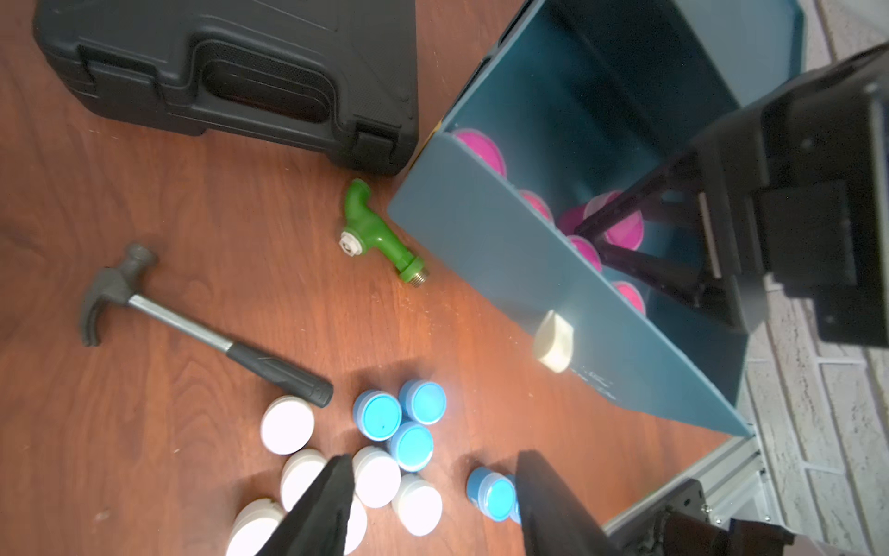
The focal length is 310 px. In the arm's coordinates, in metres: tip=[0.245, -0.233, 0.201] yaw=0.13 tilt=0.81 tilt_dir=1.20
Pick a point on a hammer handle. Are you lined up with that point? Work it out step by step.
Hammer handle: at (291, 377)
Spot straight below the gripper: (335, 398)
Offset right in the image ~ -0.035 m
Offset up in the image ~ 0.018 m
Image right, in the arm's axes = (cos(yaw), sin(yaw)) = (cos(0.13), sin(0.13)) = (0.992, 0.130)
Image up, in the arm's axes = (-sin(yaw), cos(yaw)) = (-0.130, 0.992)
Move = offset right * image right + offset up * image up = -0.035 * (0.992, 0.130) + 0.018 * (-0.130, 0.992) = (-0.037, 0.013) m
New position = tip + move = (0.245, -0.233) + (-0.037, 0.013) = (0.208, -0.220) m
Length of the move = sqrt((-0.037)**2 + 0.013**2) = 0.039 m
Lined up (within 0.02 m)? 0.039 >= 0.02, so no
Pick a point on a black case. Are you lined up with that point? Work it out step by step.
Black case: at (291, 72)
Spot straight below the gripper: (335, 398)
Offset right in the image ~ -0.056 m
Offset up in the image ~ 0.224 m
Image right, in the arm's axes = (cos(yaw), sin(yaw)) = (cos(0.13), sin(0.13)) = (0.992, 0.130)
Image up, in the arm's axes = (-sin(yaw), cos(yaw)) = (-0.130, 0.992)
Move = offset right * image right + offset up * image up = -0.056 * (0.992, 0.130) + 0.224 * (-0.130, 0.992) = (-0.085, 0.215) m
New position = tip + move = (0.245, -0.233) + (-0.085, 0.215) = (0.160, -0.018) m
Length of the move = sqrt((-0.085)**2 + 0.215**2) = 0.231 m
Lined up (within 0.02 m)? 0.231 >= 0.02, so no
